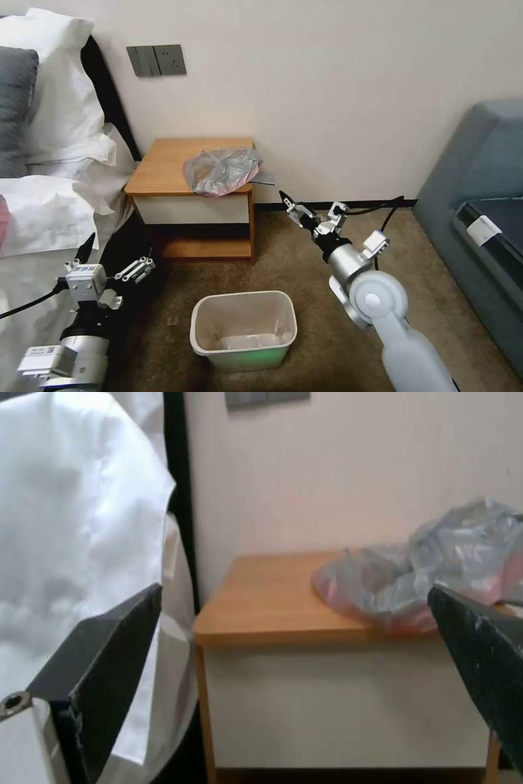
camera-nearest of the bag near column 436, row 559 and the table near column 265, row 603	bag
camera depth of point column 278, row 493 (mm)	679
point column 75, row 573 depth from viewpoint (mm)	142
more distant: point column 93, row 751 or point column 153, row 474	point column 153, row 474
